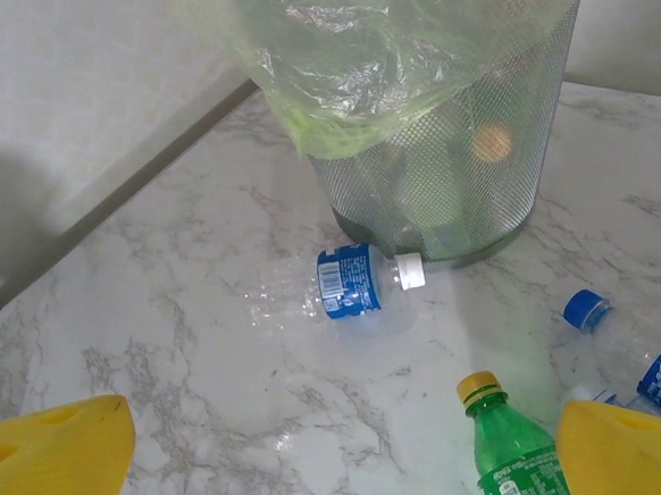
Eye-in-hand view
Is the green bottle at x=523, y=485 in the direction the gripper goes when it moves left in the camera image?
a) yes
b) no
b

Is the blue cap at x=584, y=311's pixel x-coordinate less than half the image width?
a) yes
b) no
b

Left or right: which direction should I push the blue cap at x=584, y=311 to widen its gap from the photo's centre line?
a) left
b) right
b

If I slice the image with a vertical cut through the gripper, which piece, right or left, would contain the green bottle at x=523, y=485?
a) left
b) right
b

